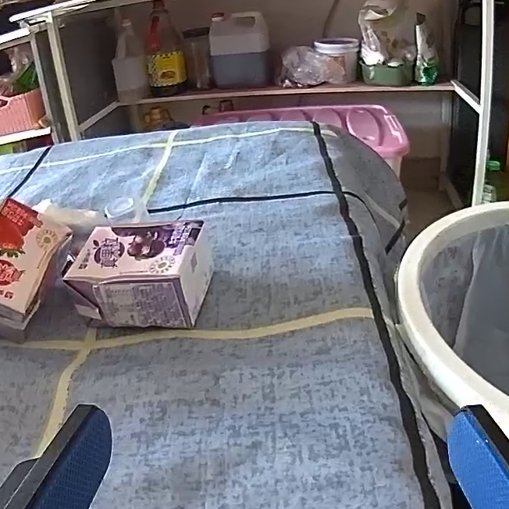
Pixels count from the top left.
What would you say the width of the cream carton at (133, 276) is?
0.082 m.
What distance is the cream carton at (133, 276) from the camera at?
0.235 m.
